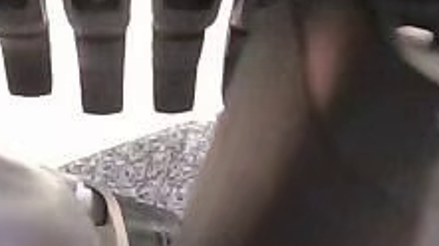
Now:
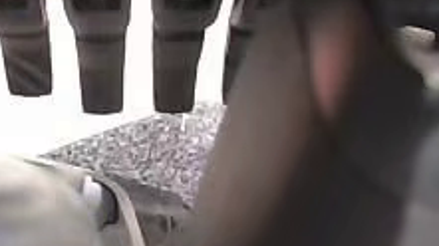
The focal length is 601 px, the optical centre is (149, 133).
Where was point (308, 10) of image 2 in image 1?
on the gripper
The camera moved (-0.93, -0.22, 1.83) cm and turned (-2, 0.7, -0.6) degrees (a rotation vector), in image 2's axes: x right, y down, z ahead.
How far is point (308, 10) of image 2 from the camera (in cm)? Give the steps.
Same point in image 1: it moves with the camera, so can't triangulate
Depth by eye ≈ 7.0 cm
